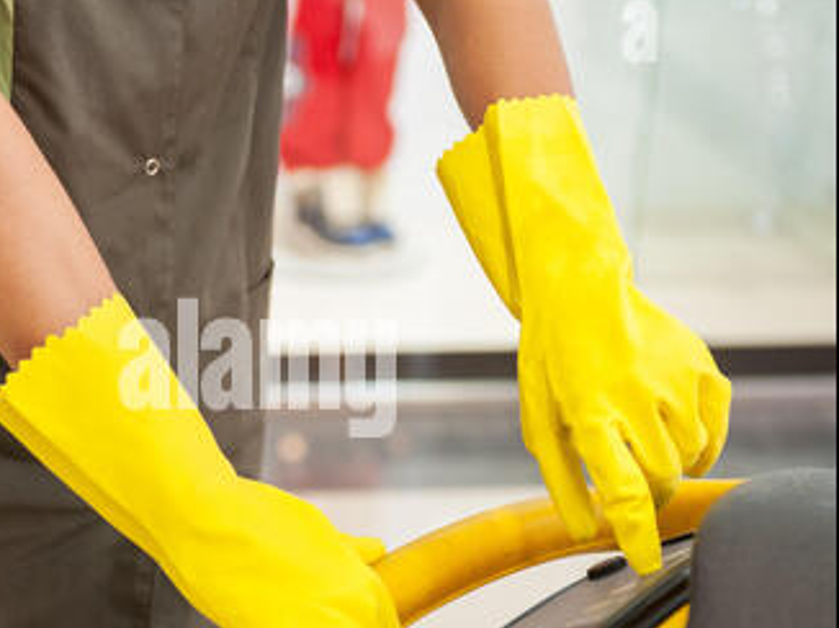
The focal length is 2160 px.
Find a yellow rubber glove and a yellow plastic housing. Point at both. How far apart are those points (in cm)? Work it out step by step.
Yellow rubber glove: at (582, 328), depth ≈ 134.8 cm
Yellow plastic housing: at (436, 585), depth ≈ 129.4 cm
Offset across the image ≈ 18.3 cm
Depth offset = 134.8 - 129.4 = 5.4 cm
Distance = √(offset across the image² + depth offset²) = √(18.3² + 5.4²) = 19.1 cm
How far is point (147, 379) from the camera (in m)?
1.269
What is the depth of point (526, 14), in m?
1.482
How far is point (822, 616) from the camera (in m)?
1.055
